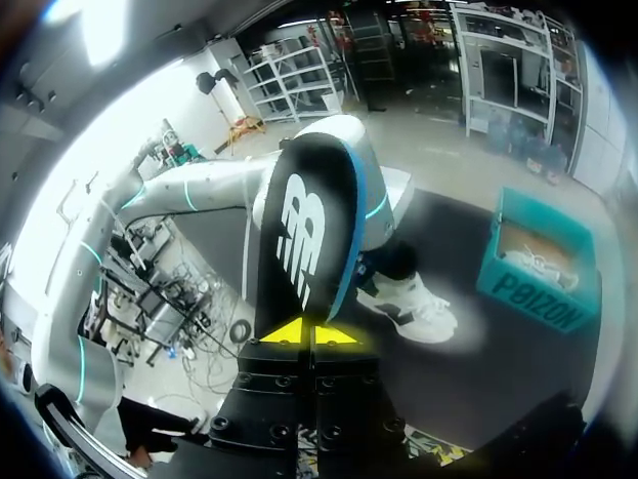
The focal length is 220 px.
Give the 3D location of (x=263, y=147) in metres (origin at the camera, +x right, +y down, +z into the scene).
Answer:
(-1.004, -1.695, 3.630)

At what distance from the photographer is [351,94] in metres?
2.961

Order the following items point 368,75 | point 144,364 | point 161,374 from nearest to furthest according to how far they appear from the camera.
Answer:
point 161,374, point 144,364, point 368,75

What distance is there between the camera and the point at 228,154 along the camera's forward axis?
408.0 centimetres

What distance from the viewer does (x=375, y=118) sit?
9.875 ft

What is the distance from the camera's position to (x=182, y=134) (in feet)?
11.100

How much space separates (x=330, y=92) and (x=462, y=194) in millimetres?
2745

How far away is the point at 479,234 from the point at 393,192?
32.9 cm

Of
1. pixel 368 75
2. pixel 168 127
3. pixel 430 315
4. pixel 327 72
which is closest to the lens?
pixel 430 315

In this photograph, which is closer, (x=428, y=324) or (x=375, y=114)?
(x=428, y=324)

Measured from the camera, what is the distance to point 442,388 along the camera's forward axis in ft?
1.172

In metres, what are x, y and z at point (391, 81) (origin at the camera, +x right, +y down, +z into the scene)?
(1.786, -3.785, 3.969)

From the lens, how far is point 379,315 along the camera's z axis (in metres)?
0.534

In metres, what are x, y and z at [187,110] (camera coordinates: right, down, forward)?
(-2.629, -2.635, 3.211)

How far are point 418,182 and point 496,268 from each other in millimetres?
1731

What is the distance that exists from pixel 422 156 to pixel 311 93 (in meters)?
2.845

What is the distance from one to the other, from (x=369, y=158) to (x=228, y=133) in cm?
503.0

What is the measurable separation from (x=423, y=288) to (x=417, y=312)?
0.056 metres

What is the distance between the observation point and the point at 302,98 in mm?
3837

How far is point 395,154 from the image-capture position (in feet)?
7.451

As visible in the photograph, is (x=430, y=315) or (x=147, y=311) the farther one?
(x=147, y=311)

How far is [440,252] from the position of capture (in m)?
0.580

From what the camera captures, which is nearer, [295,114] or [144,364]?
[144,364]
